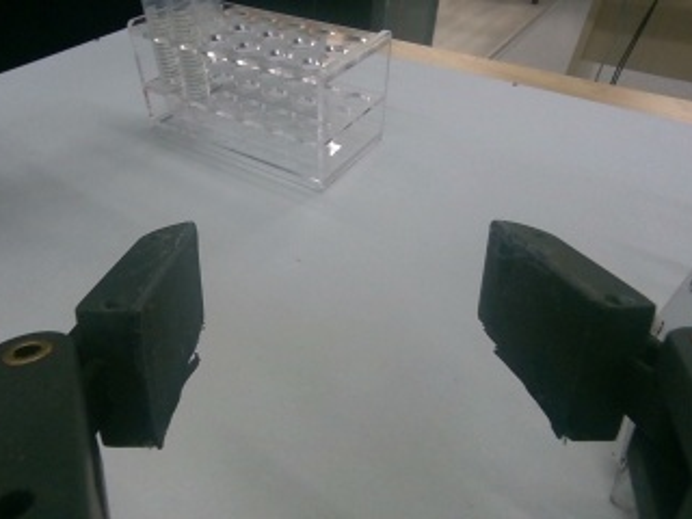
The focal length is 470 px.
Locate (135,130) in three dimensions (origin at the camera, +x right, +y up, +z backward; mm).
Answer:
(-158, 96, -340)

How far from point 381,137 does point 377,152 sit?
20 mm

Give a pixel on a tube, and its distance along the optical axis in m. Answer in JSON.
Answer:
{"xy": [176, 37], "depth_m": 0.286}

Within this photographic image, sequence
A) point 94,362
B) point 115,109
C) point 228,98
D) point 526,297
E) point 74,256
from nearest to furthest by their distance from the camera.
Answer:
point 94,362
point 526,297
point 74,256
point 228,98
point 115,109

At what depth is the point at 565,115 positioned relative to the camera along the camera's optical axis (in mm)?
376

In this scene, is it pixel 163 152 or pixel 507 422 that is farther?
pixel 163 152

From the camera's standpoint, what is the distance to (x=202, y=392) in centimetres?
18.7

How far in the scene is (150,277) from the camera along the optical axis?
0.076 m

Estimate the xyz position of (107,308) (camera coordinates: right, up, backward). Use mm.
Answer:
(-36, -7, -69)

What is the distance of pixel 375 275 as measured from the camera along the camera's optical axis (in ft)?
0.795

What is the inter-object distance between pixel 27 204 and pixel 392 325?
0.230 m

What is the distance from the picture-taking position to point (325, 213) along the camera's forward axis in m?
0.278

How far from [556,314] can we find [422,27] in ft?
6.672

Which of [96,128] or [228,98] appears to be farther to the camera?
[96,128]

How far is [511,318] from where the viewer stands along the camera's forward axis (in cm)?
9.5

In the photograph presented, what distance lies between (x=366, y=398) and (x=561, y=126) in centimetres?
27.9

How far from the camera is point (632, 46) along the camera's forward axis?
129.8 centimetres

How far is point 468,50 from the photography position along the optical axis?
2.371m
